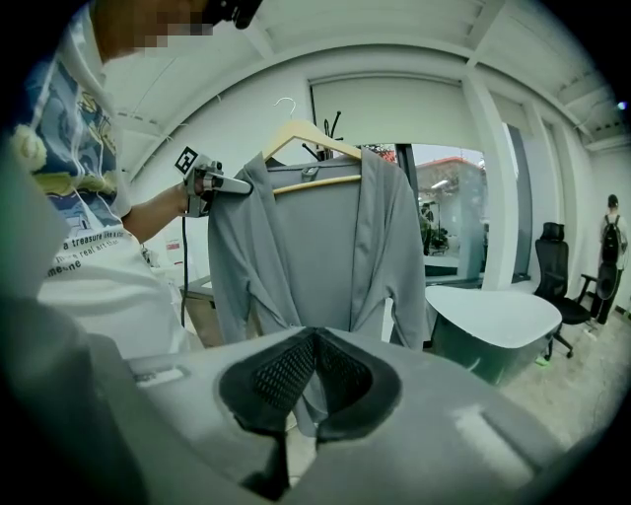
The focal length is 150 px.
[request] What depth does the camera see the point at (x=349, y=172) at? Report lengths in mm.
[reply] 283 millimetres, roughly.
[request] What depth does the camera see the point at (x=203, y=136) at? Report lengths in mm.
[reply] 1114 millimetres, roughly.
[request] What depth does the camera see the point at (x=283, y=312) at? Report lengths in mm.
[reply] 301 millimetres, roughly.
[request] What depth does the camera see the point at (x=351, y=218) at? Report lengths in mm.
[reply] 291 millimetres, roughly.
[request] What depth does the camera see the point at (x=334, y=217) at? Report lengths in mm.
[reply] 293 millimetres, roughly.
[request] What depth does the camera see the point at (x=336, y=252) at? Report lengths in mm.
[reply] 297 millimetres, roughly.
